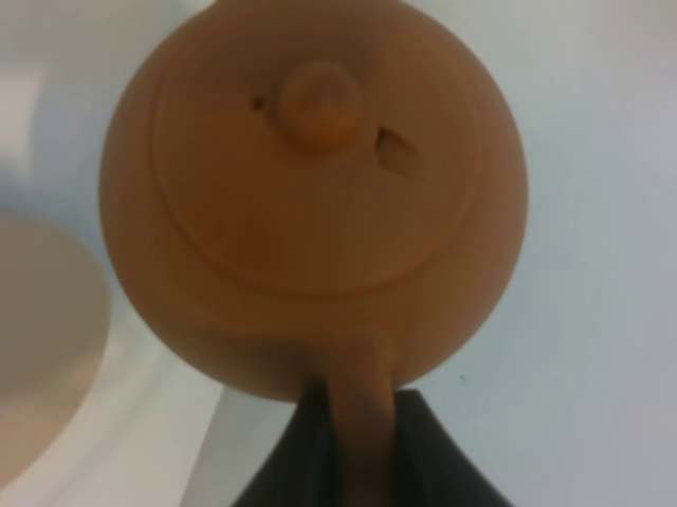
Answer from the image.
Could you tell me how far apart the spot at (63, 185) and the spot at (561, 395) really are?
Options: 16.9 cm | 73.2 cm | 44.9 cm | 27.5 cm
27.5 cm
how far away is the spot at (555, 236) from the camera in this shot
Options: 18.6 cm | 65.7 cm | 34.9 cm
34.9 cm
which is deeper the spot at (63, 185) or the spot at (538, 139)
Options: the spot at (538, 139) | the spot at (63, 185)
the spot at (538, 139)
Estimate how far from the lens the spot at (112, 481) is.
Options: 32.0 cm | 17.4 cm
32.0 cm
Guess how far the spot at (131, 44) is from the lens.
Options: 13.6 cm | 23.1 cm
23.1 cm
